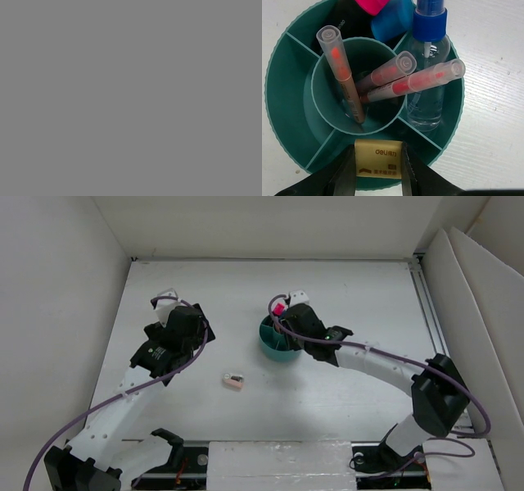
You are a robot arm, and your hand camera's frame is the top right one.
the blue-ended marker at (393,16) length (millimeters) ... 35
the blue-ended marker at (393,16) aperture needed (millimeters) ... 22
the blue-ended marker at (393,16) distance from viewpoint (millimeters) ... 159
